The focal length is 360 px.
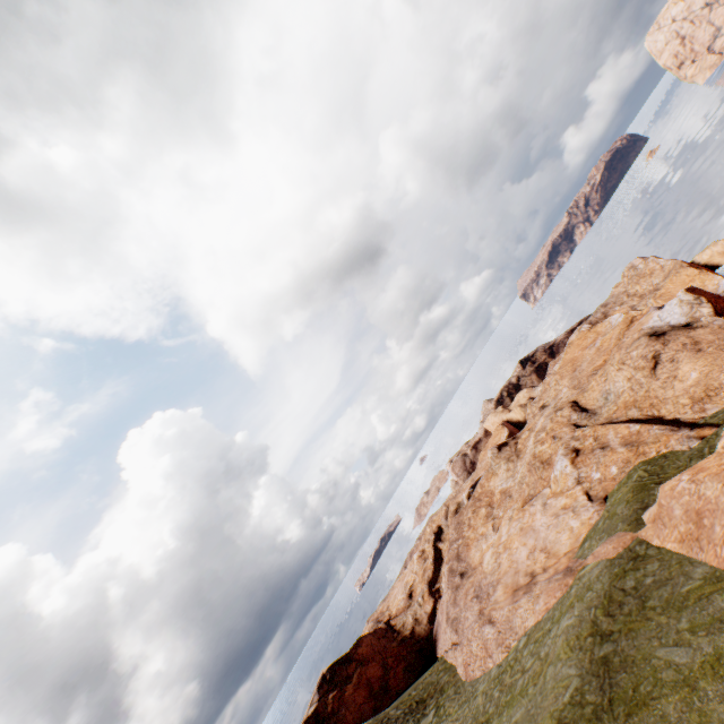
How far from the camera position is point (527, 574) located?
2552 cm

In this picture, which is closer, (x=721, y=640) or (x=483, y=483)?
(x=721, y=640)

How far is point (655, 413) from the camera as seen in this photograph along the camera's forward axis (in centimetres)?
2591

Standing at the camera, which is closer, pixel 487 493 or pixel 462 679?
pixel 462 679

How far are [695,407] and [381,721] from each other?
31.2 meters

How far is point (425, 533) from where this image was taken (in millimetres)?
69688

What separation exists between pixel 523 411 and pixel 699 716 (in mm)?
68568

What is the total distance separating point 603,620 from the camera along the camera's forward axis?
14.2 metres

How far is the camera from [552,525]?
87.0ft

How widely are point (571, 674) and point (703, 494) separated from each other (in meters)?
8.19

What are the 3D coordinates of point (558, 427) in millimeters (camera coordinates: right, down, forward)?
(18434, 6109, 34000)

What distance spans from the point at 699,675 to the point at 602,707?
10.5 feet

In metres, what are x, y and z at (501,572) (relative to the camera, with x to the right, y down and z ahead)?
(11.02, 16.64, 28.55)

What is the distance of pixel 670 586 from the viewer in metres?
12.9

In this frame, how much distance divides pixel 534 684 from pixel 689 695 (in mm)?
7782

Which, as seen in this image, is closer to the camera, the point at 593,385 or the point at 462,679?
the point at 462,679

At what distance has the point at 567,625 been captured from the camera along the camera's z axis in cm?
1572

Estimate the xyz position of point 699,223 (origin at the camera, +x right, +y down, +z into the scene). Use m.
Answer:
(60.05, -24.64, 64.38)

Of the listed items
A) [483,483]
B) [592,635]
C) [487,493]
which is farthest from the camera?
[483,483]

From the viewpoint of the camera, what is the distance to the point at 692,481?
46.4 ft

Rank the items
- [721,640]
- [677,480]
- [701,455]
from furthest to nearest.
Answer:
[701,455] > [677,480] > [721,640]

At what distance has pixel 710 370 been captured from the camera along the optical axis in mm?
22797

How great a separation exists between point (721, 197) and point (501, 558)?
74.4 meters
